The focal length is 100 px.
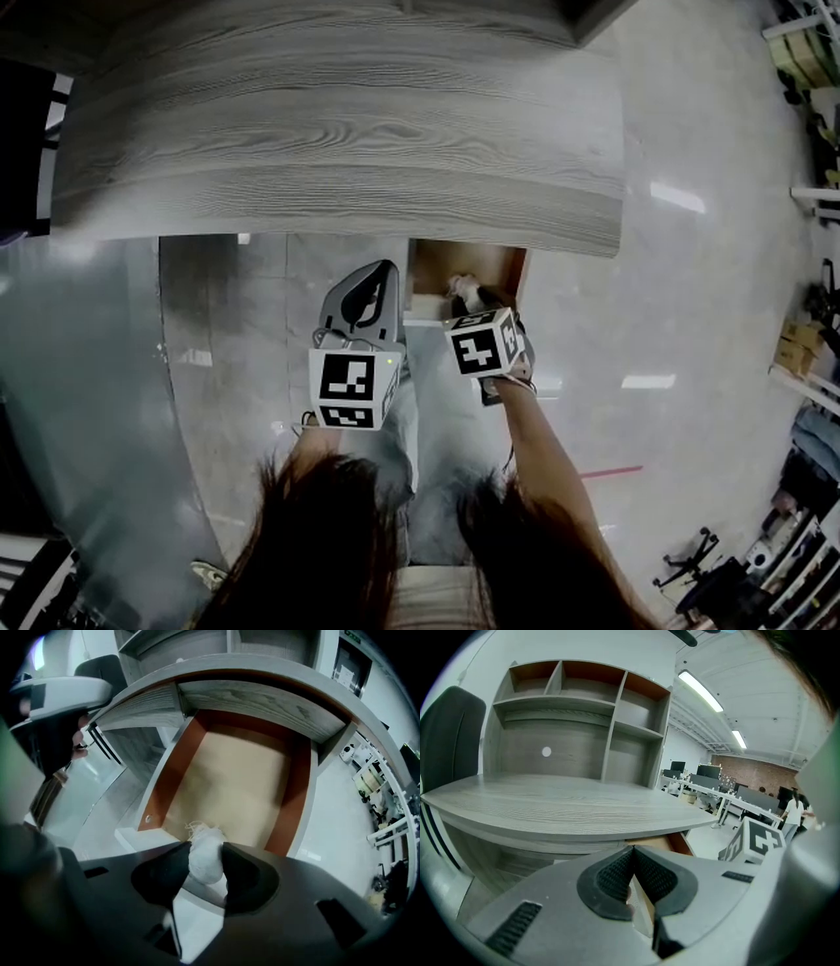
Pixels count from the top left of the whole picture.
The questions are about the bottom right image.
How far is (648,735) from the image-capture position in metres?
0.457

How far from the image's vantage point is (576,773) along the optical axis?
469 mm

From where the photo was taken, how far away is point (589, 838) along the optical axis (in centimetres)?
11.5

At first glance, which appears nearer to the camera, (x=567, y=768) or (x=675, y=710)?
(x=567, y=768)

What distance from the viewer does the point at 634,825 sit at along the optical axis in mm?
153

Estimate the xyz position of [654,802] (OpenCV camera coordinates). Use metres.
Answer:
(0.071, 0.017, 0.288)

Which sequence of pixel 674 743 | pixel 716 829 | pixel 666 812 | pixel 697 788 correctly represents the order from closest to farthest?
pixel 666 812
pixel 716 829
pixel 697 788
pixel 674 743

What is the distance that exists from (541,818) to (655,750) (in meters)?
0.544

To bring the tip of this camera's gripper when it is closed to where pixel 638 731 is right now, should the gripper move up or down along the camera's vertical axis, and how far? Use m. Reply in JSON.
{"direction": "up", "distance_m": 0.367}

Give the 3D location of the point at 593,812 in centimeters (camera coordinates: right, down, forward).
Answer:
(-6.5, 2.6, 16.7)

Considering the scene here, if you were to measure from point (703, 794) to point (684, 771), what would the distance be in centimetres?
86.9

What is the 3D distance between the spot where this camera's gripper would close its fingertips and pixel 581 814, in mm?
100

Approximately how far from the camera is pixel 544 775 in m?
0.382

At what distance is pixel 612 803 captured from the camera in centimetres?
22.2

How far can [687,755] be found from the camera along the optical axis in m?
3.543

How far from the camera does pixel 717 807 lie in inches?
83.38

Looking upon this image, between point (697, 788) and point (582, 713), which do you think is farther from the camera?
point (697, 788)

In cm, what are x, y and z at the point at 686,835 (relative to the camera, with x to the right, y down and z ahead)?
(17.6, 11.9, 27.6)

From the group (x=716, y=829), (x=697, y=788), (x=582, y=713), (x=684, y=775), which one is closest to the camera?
(x=582, y=713)

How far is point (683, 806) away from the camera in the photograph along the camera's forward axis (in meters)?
0.308

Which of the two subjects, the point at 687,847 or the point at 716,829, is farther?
the point at 716,829

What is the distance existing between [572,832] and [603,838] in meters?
0.039

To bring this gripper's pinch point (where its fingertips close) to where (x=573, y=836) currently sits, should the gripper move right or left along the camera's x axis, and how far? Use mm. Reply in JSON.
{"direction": "left", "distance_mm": 78}

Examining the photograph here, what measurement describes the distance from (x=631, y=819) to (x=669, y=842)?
0.753 ft

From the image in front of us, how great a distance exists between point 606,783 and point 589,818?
0.983 feet

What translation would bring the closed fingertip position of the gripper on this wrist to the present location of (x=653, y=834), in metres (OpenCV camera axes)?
(0.030, 0.007, 0.043)

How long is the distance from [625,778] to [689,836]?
4.619ft
